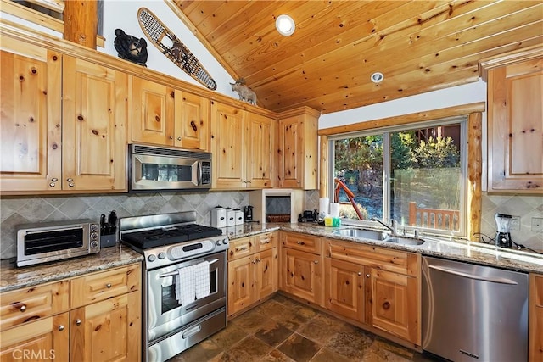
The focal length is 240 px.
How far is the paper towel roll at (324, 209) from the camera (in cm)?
326.8
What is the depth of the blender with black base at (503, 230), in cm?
208.2
